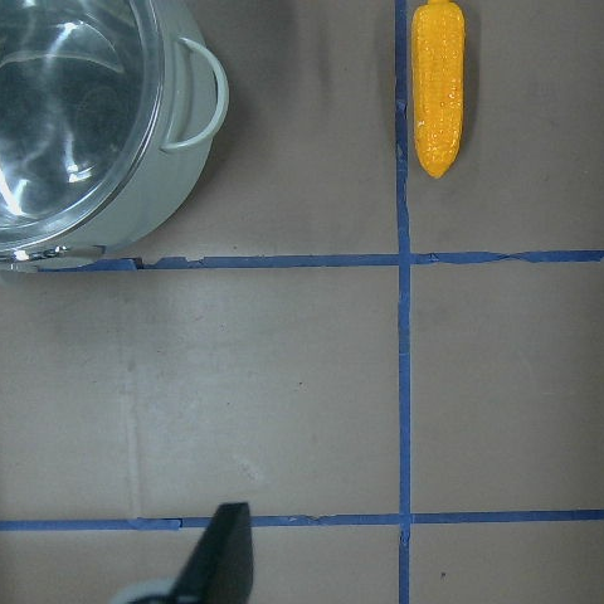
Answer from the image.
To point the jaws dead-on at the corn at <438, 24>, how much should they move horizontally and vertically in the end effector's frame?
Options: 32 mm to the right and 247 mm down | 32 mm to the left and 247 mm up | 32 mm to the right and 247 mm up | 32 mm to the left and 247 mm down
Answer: 32 mm to the right and 247 mm up
